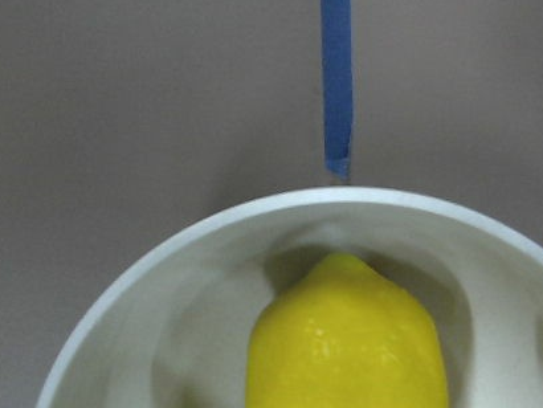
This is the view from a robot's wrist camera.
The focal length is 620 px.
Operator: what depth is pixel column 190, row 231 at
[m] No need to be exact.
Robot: The depth is 0.15 m.
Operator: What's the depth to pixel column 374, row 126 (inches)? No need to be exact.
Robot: Roughly 8 in from the viewpoint.
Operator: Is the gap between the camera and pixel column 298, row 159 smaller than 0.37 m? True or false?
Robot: true
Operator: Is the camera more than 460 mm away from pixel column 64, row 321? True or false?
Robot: false
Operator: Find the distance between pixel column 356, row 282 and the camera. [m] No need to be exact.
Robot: About 0.17 m from the camera.
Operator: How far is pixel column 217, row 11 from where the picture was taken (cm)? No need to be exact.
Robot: Roughly 21 cm from the viewpoint.
